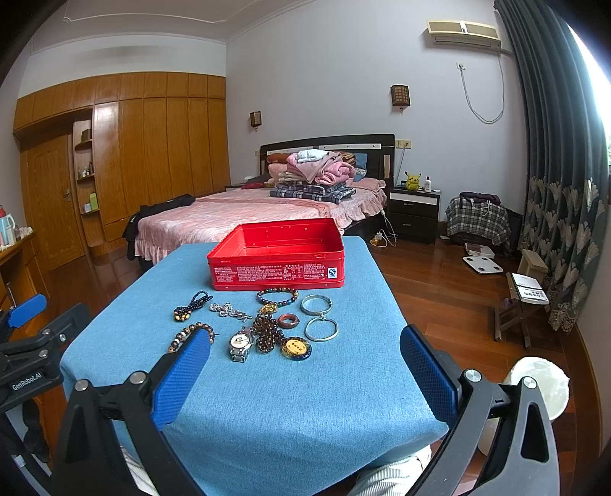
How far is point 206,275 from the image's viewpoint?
472mm

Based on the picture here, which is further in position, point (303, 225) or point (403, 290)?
point (403, 290)

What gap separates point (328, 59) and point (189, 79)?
7.150 ft

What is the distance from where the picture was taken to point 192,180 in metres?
3.199

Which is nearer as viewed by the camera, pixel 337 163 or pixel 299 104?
pixel 337 163

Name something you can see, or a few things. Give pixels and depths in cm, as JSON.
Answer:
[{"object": "blue table", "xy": [286, 400], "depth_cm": 20.5}]

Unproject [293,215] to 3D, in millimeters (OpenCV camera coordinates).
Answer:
(-66, -235, 1219)

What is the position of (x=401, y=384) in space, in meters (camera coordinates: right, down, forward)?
(0.101, 0.130, 0.208)

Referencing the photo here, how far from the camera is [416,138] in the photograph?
6.482ft

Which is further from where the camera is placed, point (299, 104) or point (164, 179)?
point (164, 179)

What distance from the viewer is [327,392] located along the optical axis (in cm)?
21.2

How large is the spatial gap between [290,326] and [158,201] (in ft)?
11.072

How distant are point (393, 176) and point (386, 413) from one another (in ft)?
8.046

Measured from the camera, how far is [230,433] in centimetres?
16.7

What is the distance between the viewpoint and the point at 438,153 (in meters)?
1.900

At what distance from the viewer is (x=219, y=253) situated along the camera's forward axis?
0.453 metres

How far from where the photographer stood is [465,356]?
2.523 ft

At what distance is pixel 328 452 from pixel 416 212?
2099 mm
